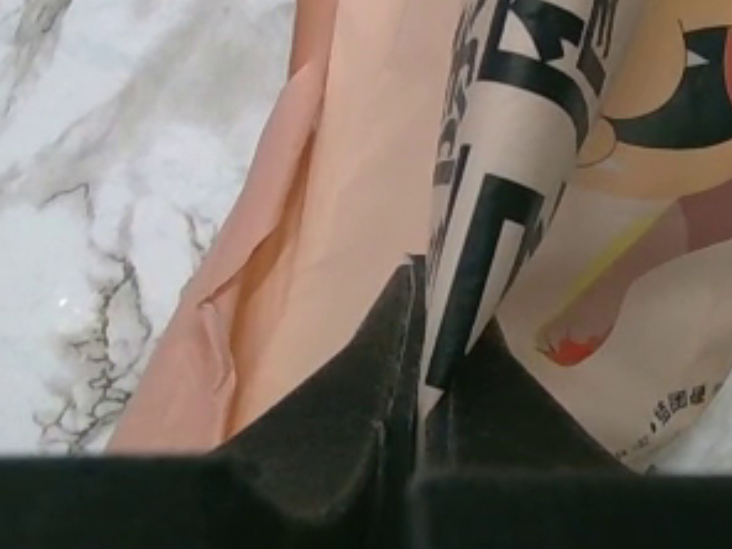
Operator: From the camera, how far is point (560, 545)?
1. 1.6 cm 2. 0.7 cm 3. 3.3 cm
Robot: 3
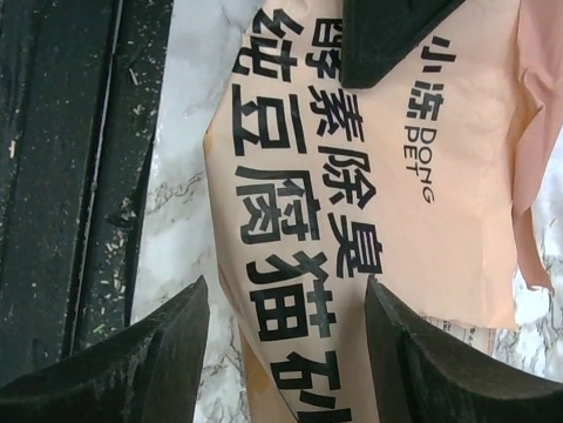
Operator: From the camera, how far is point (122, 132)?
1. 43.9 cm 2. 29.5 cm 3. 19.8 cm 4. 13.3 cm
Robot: 2
